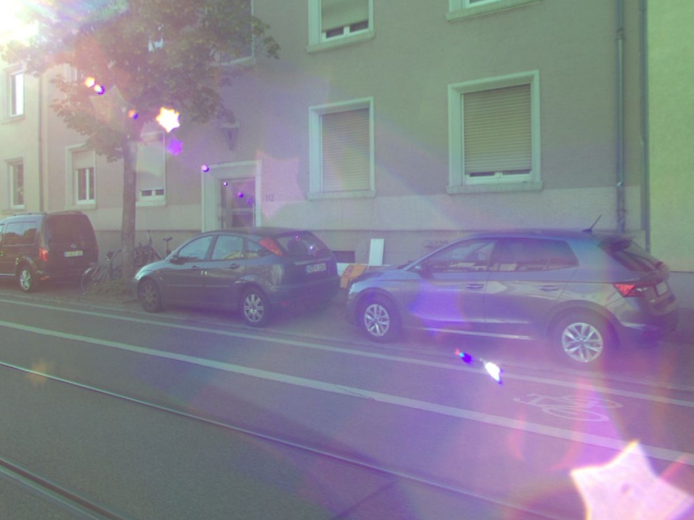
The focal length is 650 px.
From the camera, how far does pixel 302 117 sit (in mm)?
14107

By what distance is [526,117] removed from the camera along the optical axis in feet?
37.9

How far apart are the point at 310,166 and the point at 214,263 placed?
4.31m

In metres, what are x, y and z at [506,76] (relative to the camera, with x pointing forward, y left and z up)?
(11.50, -2.75, 3.12)

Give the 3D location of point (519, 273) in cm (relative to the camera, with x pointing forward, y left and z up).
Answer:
(770, -193, -14)

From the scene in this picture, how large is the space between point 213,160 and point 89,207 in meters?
5.90

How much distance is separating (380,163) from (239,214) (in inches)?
169

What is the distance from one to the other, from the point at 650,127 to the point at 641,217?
1.33m

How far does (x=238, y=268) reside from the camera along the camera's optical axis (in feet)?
33.2

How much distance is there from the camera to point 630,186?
414 inches

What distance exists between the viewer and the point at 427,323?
8421 millimetres

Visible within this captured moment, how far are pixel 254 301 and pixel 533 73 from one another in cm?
599

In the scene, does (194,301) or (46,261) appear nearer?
(194,301)

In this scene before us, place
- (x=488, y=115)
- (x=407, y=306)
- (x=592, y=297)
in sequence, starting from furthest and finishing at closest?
1. (x=488, y=115)
2. (x=407, y=306)
3. (x=592, y=297)

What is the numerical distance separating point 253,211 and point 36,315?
18.6 feet

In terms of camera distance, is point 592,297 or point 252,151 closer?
point 592,297

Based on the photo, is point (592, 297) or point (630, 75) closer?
point (592, 297)

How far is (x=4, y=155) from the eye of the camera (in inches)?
864

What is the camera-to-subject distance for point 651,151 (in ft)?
33.7

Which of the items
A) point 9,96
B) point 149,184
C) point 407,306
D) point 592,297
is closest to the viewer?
point 592,297

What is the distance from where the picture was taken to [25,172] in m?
21.1

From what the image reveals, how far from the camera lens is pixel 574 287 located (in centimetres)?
741

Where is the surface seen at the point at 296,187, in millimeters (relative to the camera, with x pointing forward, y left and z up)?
(14305, 1149, 1561)
